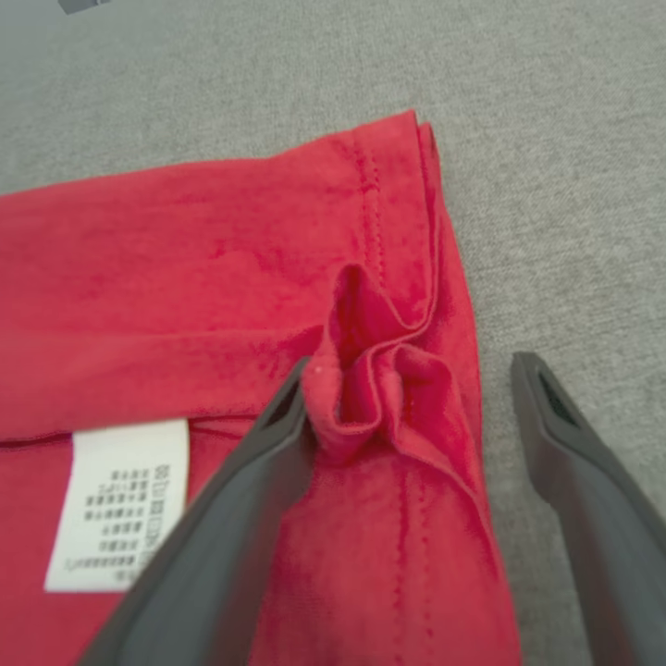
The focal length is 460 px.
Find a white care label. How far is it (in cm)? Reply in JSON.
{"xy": [120, 504], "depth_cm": 9.3}
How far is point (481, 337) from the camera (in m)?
0.104
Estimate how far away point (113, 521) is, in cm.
9.2
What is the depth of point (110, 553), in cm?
8.9
